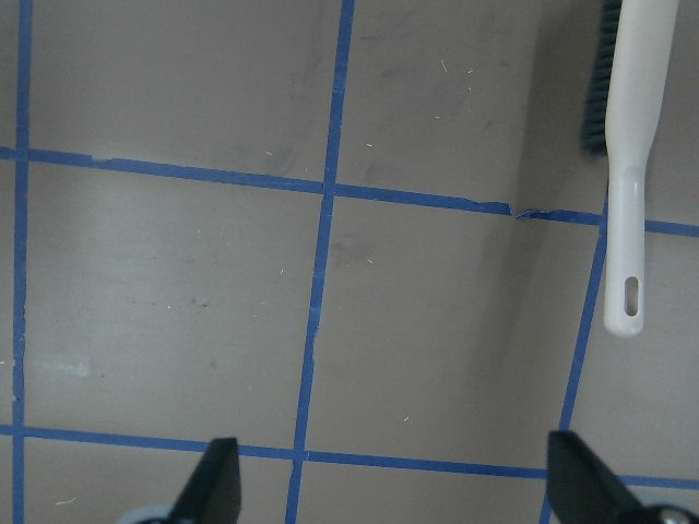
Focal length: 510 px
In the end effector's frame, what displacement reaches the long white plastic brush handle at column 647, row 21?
Approximately 19.0 cm to the right, 20.4 cm up and 21.1 cm forward.
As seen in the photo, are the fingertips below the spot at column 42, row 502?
No.
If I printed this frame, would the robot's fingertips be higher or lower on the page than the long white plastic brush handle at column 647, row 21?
The robot's fingertips are lower in the frame.
